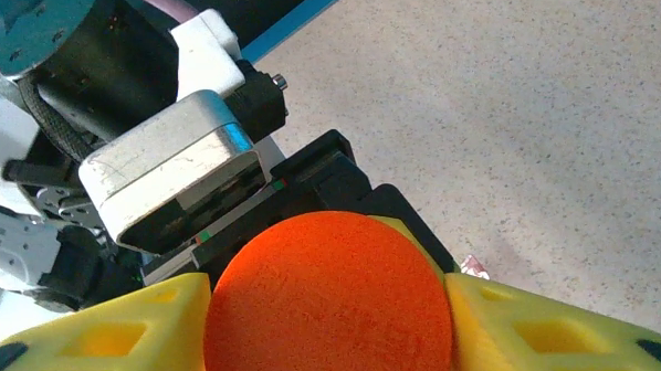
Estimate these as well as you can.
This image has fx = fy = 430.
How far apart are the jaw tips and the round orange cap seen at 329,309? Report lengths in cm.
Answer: 1.1 cm
